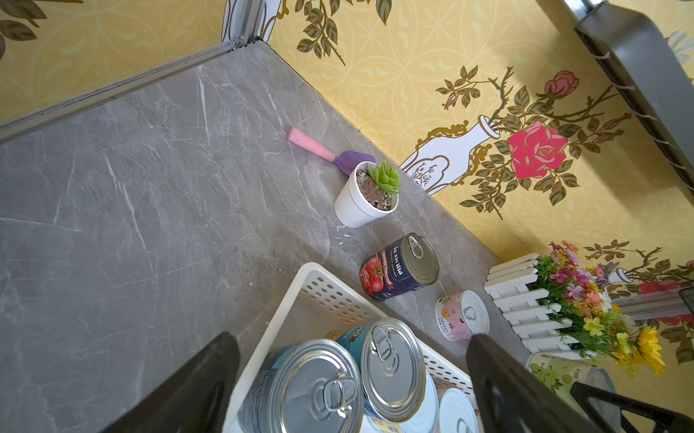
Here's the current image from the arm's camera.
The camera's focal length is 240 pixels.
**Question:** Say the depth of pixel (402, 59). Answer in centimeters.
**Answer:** 49.8 cm

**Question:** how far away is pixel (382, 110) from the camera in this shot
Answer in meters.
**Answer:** 0.578 m

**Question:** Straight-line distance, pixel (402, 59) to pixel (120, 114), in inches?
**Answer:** 18.9 in

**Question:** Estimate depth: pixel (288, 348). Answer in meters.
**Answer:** 0.220 m

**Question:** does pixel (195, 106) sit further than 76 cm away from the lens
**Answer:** no

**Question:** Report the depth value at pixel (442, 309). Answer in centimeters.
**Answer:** 45.6 cm

